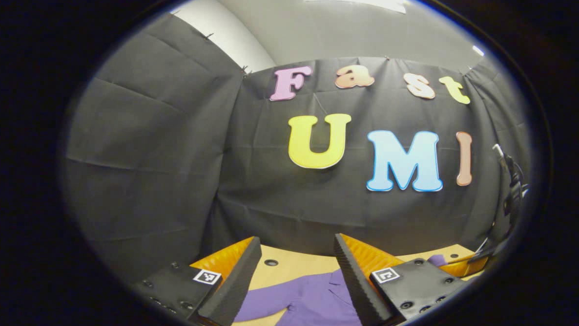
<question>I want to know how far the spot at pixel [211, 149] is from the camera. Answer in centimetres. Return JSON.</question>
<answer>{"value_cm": 100.1}</answer>
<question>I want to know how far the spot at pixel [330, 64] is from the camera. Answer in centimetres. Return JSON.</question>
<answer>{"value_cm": 103.7}</answer>
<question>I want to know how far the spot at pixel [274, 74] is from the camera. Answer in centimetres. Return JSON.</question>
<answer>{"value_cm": 124.4}</answer>
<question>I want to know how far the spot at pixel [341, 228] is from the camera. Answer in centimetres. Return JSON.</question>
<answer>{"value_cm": 63.5}</answer>
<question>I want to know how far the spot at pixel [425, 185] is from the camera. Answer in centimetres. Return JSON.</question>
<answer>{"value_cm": 50.3}</answer>
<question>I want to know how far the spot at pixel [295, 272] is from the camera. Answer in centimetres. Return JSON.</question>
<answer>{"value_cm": 45.3}</answer>
